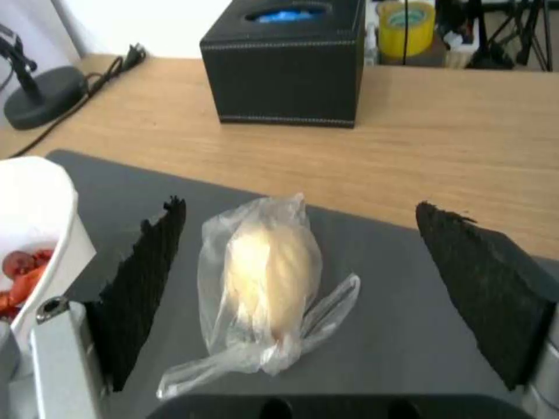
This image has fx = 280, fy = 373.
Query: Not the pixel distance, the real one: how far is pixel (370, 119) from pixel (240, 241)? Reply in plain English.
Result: The vector from pixel (370, 119) to pixel (240, 241) has a length of 0.243 m.
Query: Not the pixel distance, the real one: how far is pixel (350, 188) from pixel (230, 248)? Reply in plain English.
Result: The vector from pixel (350, 188) to pixel (230, 248) has a length of 0.158 m.
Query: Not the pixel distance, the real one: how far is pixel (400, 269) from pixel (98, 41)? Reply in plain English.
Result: The vector from pixel (400, 269) to pixel (98, 41) has a length of 0.765 m.
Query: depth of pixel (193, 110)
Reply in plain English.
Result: The camera is separated from pixel (193, 110) by 0.459 m.
